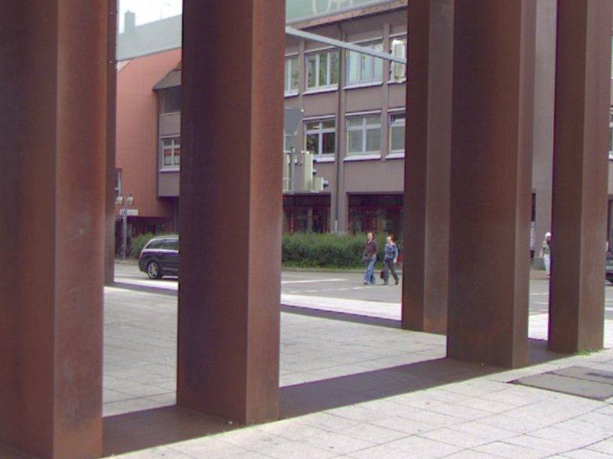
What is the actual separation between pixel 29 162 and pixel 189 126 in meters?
1.65

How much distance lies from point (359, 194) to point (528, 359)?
3557cm

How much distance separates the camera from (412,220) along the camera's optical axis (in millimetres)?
11381

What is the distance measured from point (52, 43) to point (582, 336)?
24.8 feet

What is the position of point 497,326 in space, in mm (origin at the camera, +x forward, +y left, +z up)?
(8876, -1955, -985)

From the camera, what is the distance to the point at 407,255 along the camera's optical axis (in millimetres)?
11409

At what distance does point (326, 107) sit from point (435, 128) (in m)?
31.6

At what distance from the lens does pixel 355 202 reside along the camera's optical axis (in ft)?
146

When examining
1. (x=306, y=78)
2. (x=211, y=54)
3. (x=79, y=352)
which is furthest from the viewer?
(x=306, y=78)

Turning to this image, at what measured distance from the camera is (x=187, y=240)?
19.8ft

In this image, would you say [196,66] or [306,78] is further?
[306,78]

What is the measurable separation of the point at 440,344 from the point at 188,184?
482cm

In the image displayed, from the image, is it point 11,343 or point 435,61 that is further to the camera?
point 435,61

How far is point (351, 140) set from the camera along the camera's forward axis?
41.9 meters

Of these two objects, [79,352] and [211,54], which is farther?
[79,352]

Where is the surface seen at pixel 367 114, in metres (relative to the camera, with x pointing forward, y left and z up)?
(41.04, -2.86, 5.53)

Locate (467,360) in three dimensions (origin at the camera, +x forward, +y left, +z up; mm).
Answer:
(8837, -1643, -1328)

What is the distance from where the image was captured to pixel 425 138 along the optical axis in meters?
11.2

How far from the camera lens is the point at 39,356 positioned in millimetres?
8055

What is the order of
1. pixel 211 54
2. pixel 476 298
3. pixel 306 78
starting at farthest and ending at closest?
1. pixel 306 78
2. pixel 476 298
3. pixel 211 54

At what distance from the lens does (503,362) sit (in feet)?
28.9

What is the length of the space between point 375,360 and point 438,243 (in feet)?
10.7

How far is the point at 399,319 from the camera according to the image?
12098mm
